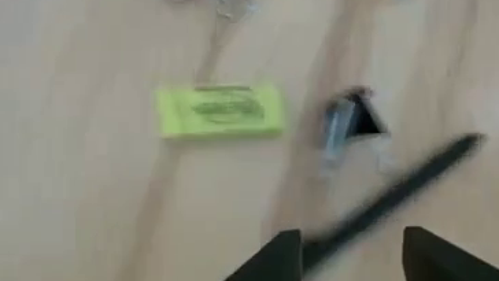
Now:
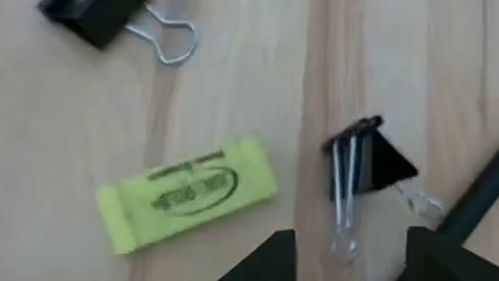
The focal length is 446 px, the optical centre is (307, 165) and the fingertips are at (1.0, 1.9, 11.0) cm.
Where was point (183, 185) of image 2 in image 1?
[218, 101]
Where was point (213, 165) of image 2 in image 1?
[243, 94]
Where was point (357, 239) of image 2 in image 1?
[336, 173]
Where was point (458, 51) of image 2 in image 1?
[436, 68]
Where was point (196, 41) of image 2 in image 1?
[251, 9]
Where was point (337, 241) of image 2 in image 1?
[321, 171]
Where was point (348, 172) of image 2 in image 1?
[340, 122]
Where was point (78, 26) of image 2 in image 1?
out of view
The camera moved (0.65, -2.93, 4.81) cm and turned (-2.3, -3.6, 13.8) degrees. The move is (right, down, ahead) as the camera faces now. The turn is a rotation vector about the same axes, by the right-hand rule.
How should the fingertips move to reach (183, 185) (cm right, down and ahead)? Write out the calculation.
Match in image 1: (218, 101)
Lens distortion: small
Without the rotation = (218, 101) rotated by (2.3, 3.6, -13.8) degrees = (231, 103)
Disparity in y = 103 - 185 = -82 px
Pixels from centre = 103 - 165 = -62 px
Depth = (focal length × move down - pixels from centre × move ahead) / disparity = (446 × (-2.93) - (-62) × 4.81) / (-82) = (-1306.78 - (-298.22)) / (-82) = -1008.56 / (-82) = 12.3 cm
Right of the camera = (x - centre x) × depth / focal length = (183 - 307) × 12.3 / 446 = -3.4 cm
Down from the camera = (y - centre y) × depth / focal length = (185 - 165) × 12.3 / 446 = 0.6 cm
Offset = (right, down, depth) - fingertips = (-3.4, 0.6, 12.3) - (1.0, 1.9, 11.0) = (-4.4, -1.3, 1.3) cm
Is that point where the fingertips would close? no
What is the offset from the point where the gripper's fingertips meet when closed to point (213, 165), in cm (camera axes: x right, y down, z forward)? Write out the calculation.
Match in image 1: (243, 94)
Lens distortion: small
Without the rotation = (243, 94) rotated by (2.3, 3.6, -13.8) degrees = (254, 90)
Disparity in y = 90 - 165 = -75 px
Pixels from centre = 90 - 165 = -75 px
Depth = (focal length × move down - pixels from centre × move ahead) / disparity = (446 × (-2.93) - (-75) × 4.81) / (-75) = (-1306.78 - (-360.75)) / (-75) = -946.03 / (-75) = 12.6 cm
Right of the camera = (x - centre x) × depth / focal length = (213 - 307) × 12.6 / 446 = -2.7 cm
Down from the camera = (y - centre y) × depth / focal length = (165 - 165) × 12.6 / 446 = 0.0 cm
Offset = (right, down, depth) - fingertips = (-2.7, 0.0, 12.6) - (1.0, 1.9, 11.0) = (-3.7, -1.9, 1.6) cm
Is that point where the fingertips would close? no
